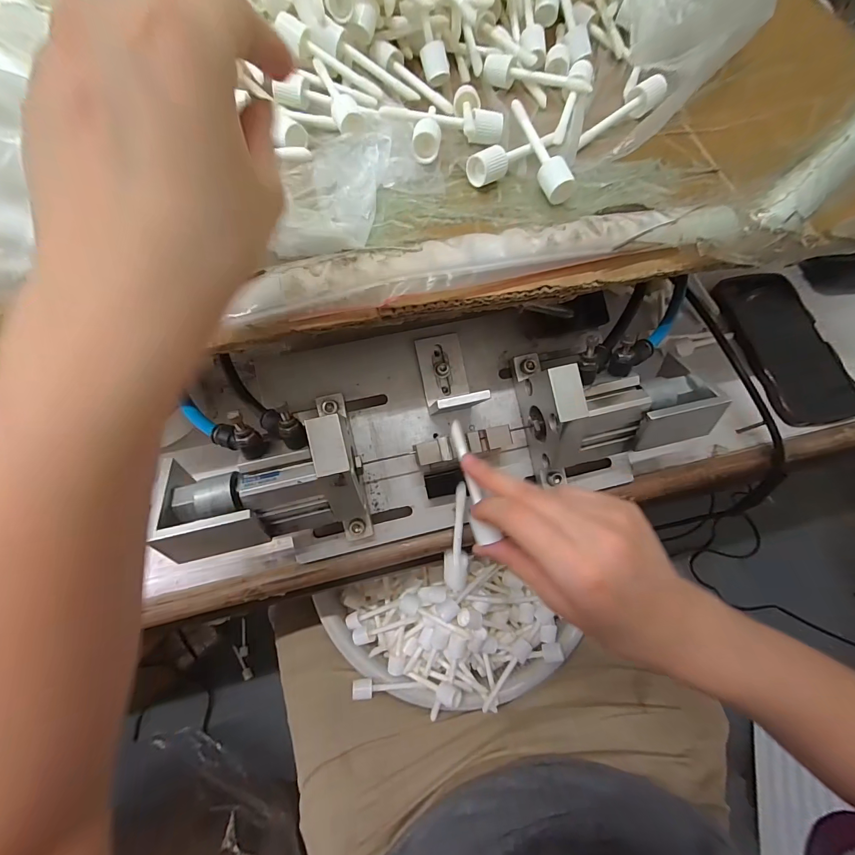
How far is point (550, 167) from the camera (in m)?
0.246
